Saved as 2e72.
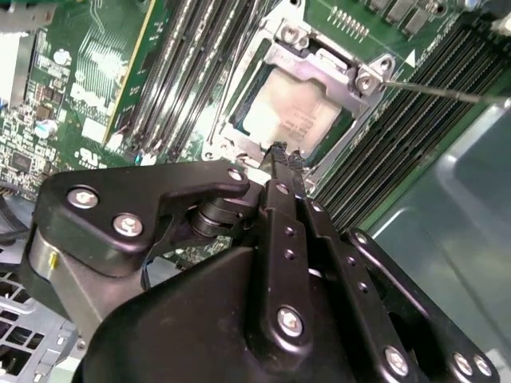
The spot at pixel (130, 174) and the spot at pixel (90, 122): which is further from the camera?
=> The spot at pixel (90, 122).
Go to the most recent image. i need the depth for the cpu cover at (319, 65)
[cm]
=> 15.1 centimetres.
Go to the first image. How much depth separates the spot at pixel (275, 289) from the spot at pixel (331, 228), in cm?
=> 4.5 centimetres.
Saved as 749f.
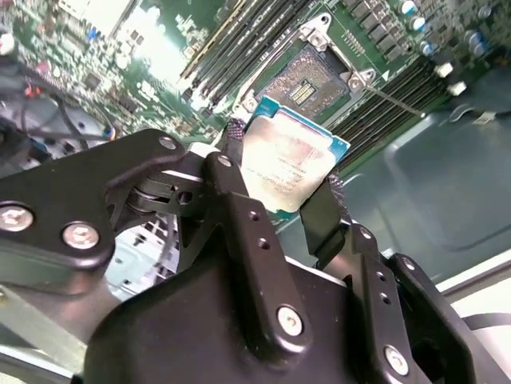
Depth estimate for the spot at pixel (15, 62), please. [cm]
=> 25.2 centimetres.
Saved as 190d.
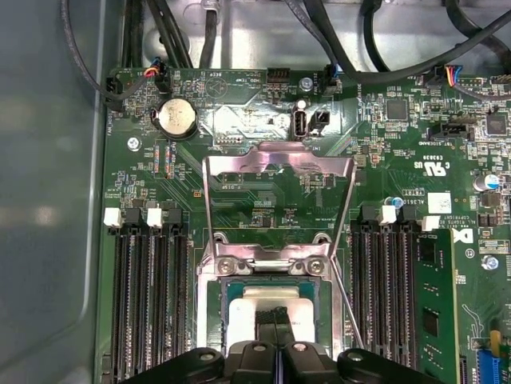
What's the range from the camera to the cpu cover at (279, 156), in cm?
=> 12.1 centimetres.
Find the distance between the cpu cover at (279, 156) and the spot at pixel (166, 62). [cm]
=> 11.7 centimetres.
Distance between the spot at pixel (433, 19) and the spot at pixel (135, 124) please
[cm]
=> 19.6 centimetres.
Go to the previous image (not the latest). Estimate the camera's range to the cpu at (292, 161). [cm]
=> 14.3 centimetres.
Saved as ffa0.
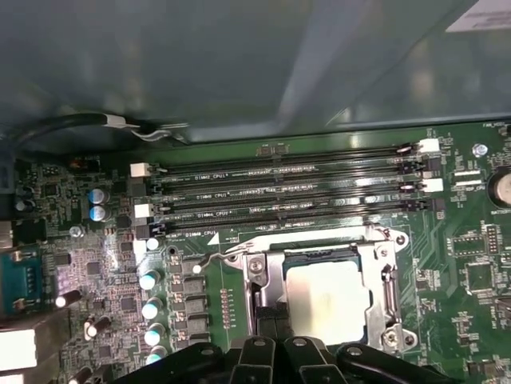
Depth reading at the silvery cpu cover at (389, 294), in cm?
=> 16.9 centimetres.
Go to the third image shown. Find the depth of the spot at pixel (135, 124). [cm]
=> 17.4 centimetres.
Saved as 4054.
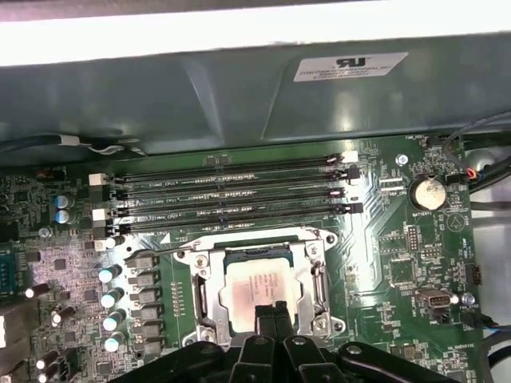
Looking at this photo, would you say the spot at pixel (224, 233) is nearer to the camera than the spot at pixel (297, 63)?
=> No.
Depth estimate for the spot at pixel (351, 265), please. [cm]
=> 20.0 centimetres.
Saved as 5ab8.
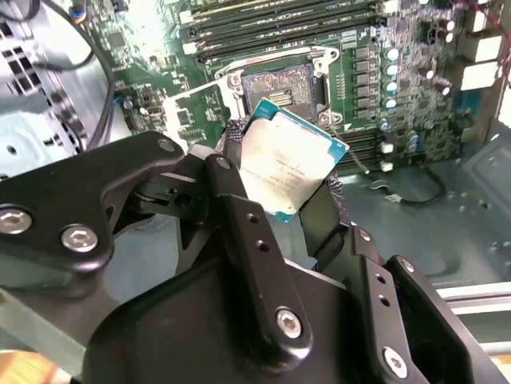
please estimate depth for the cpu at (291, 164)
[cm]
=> 14.4 centimetres.
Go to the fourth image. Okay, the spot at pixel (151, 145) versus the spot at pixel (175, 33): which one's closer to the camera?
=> The spot at pixel (175, 33).
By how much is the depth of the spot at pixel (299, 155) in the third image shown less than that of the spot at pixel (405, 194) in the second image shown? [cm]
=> 11.7 centimetres.
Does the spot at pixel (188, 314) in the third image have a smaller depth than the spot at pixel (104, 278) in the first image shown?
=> No.
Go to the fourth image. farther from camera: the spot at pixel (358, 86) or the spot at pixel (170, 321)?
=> The spot at pixel (170, 321).
